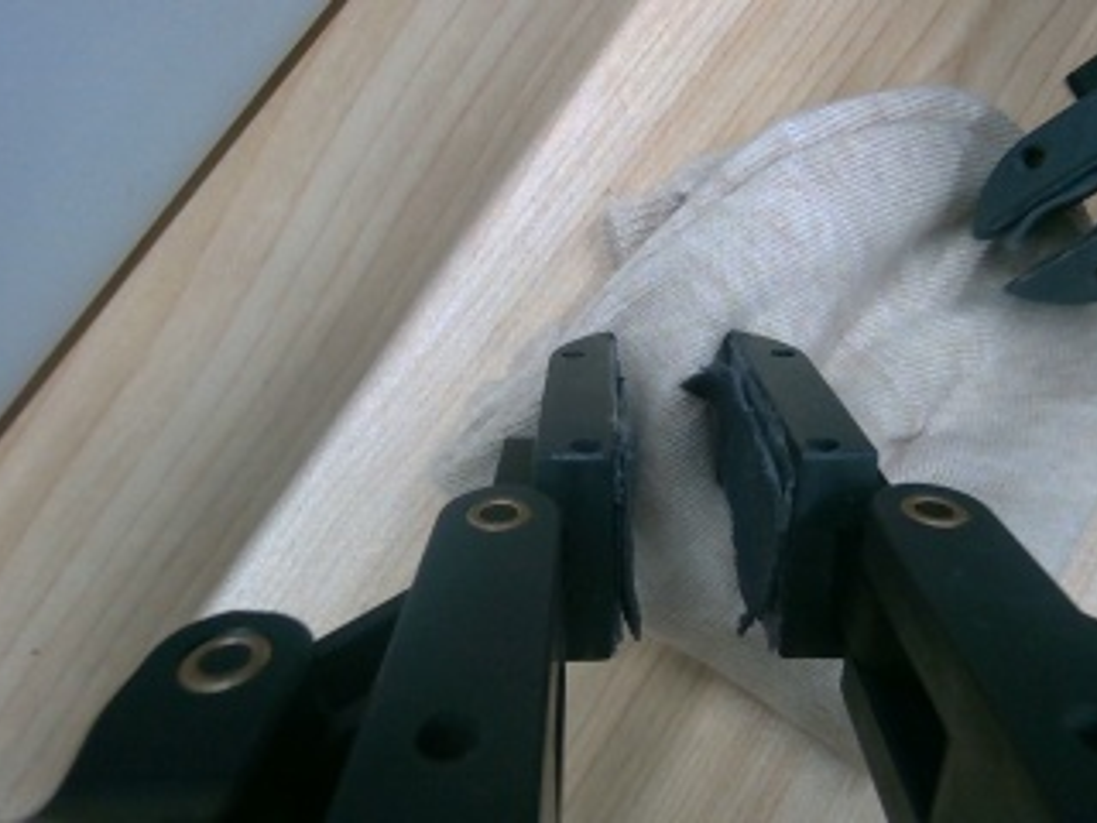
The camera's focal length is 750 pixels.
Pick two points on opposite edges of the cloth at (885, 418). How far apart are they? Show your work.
Real span ≈ 8.6 cm
Endpoints: (607, 225), (1072, 548)
Apparent span = √((1072 − 607)² + (548 − 225)²) = 566 px
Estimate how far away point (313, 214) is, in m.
0.130
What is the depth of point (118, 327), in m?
0.125
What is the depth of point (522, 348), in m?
0.127
